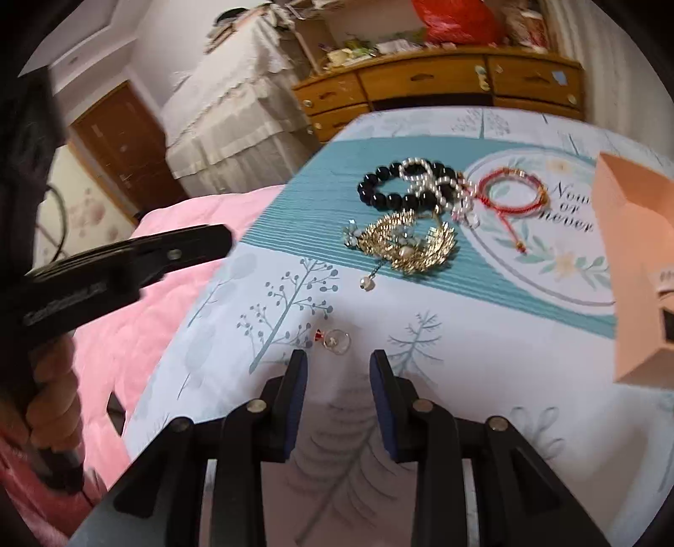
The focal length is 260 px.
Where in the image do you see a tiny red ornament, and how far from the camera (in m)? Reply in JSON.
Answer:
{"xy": [334, 340], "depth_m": 0.165}

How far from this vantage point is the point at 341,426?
0.426ft

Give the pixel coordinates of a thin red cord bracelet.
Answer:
(511, 192)

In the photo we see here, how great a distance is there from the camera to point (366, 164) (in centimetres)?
28.6

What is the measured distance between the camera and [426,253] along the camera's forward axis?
0.555 feet

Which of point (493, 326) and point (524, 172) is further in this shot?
point (524, 172)

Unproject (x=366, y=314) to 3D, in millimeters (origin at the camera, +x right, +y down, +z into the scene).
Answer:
(18, 16, 167)

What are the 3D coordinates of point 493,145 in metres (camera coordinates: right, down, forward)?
(0.178, -0.166, 0.221)

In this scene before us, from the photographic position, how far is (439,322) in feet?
0.468

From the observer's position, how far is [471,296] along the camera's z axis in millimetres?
143

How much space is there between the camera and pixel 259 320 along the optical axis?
0.204 m

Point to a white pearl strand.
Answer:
(434, 184)

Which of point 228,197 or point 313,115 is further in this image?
point 313,115

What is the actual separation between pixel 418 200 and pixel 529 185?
0.111 m

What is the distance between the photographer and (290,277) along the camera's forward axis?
0.218 m

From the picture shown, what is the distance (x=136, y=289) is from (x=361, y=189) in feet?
0.703

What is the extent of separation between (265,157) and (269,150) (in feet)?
0.230

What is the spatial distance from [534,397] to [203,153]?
192.0cm

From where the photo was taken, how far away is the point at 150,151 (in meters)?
2.134

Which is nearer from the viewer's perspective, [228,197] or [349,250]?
[349,250]
